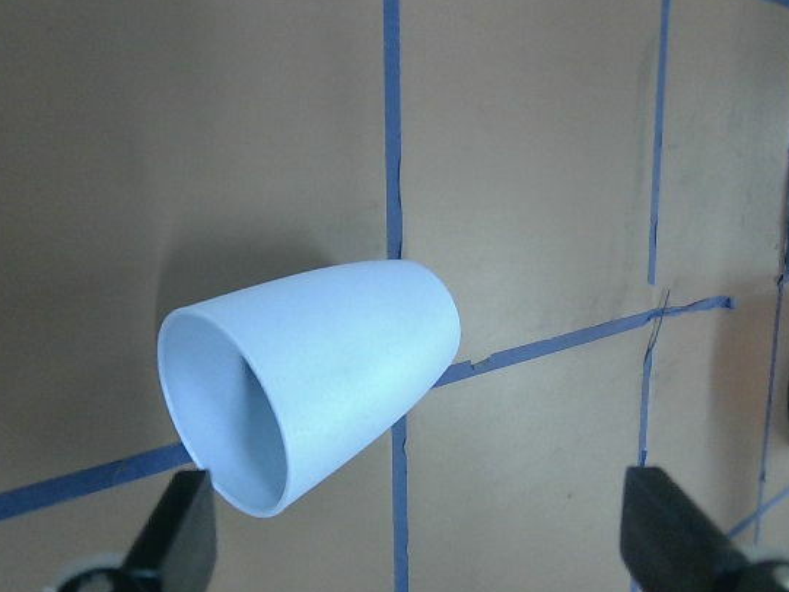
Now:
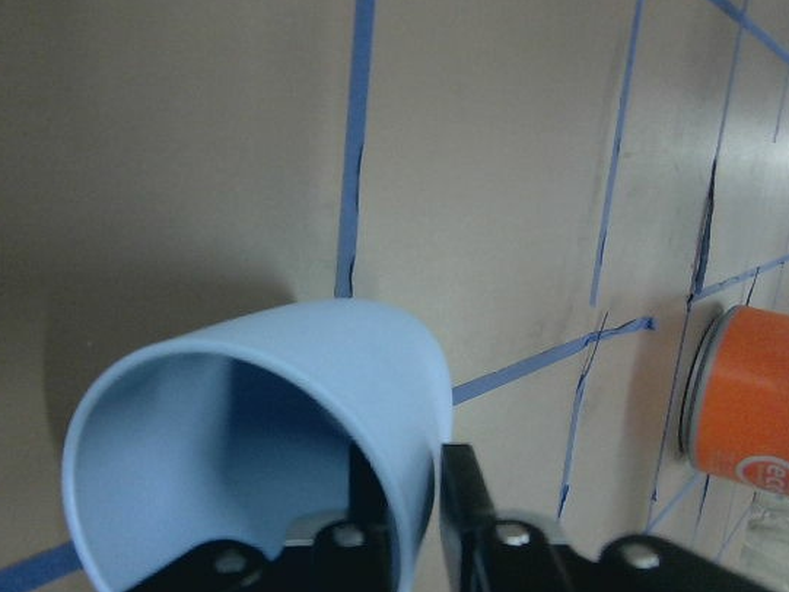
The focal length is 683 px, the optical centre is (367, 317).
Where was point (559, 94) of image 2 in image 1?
[586, 100]
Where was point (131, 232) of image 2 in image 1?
[233, 225]
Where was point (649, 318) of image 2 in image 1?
[727, 297]
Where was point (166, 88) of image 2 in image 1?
[250, 129]
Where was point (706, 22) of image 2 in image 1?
[756, 17]
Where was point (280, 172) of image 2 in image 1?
[336, 180]
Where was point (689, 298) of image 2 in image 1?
[778, 278]
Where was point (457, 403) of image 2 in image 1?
[505, 365]
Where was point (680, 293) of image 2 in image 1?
[765, 274]
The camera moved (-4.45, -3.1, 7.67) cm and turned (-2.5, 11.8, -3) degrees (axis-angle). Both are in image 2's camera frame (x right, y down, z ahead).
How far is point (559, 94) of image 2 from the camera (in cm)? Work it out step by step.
In image 1: (586, 100)
Lens distortion: small
With the camera's turn undone = (586, 100) rotated by (2.5, -11.8, 3) degrees = (452, 85)
Shift in x = 452 − 559 = -107 px
Pixels from centre = 452 − 367 = 85 px
Depth = (focal length × move right − pixels from centre × move ahead) ÷ shift = (683 × (-4.45) − 85 × 7.67) ÷ (-107) = (-3039.35 − 651.95) ÷ (-107) = -3691.3 ÷ (-107) = 34.5 cm
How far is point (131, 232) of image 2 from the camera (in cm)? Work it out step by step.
In image 1: (233, 225)
Lens distortion: small
With the camera's turn undone = (233, 225) rotated by (2.5, -11.8, 3) degrees = (83, 176)
Shift in y = 176 − 232 = -56 px
Pixels from centre = 176 − 317 = -141 px
Depth = (focal length × move down − pixels from centre × move ahead) ÷ shift = (683 × (-3.1) − (-141) × 7.67) ÷ (-56) = (-2117.3 − (-1081.47)) ÷ (-56) = -1035.83 ÷ (-56) = 18.5 cm
